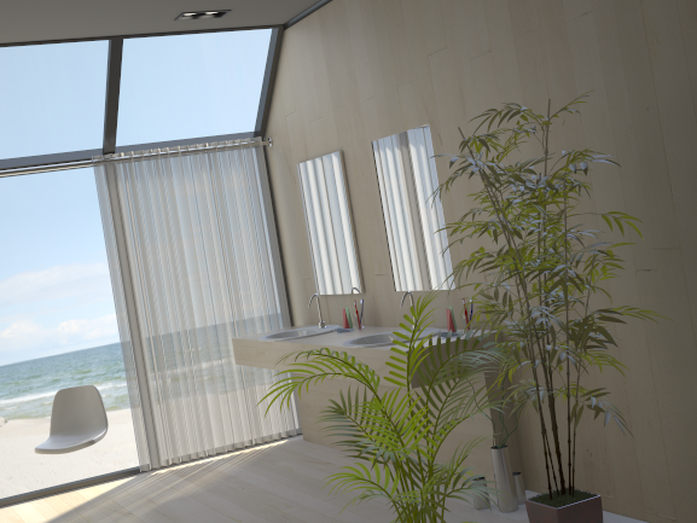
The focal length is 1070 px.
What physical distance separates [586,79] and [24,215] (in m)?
13.7

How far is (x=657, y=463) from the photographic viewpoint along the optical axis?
436 centimetres

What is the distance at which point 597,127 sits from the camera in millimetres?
4348

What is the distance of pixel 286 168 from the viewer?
7226 millimetres

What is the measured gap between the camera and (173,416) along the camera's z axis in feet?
23.0

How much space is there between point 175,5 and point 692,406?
347 cm

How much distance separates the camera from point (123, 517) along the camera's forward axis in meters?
5.89

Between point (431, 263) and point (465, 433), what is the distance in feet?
2.98

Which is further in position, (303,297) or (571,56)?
(303,297)

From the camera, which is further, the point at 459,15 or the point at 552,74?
the point at 459,15

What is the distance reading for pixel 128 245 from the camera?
6.98 meters

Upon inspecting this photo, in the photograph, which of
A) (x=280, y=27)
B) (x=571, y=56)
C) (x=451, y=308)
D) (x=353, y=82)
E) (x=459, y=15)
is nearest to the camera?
(x=571, y=56)

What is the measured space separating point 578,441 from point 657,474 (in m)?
0.49

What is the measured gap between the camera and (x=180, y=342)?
7057 mm

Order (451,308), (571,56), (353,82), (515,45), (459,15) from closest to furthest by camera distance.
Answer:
(571,56)
(515,45)
(459,15)
(451,308)
(353,82)

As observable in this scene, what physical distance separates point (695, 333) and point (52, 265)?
1398cm

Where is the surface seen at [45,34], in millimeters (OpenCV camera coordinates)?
(-1747, -1308, 6053)

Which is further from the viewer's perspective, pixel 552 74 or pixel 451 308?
pixel 451 308

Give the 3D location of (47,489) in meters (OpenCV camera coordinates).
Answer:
(-1.91, 1.45, 6.78)

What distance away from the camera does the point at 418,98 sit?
219 inches

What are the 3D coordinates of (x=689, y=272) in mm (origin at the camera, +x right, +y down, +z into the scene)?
(1262, 38, 4026)

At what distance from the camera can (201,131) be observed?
17236 mm

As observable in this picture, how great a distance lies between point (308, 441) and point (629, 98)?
12.7 ft
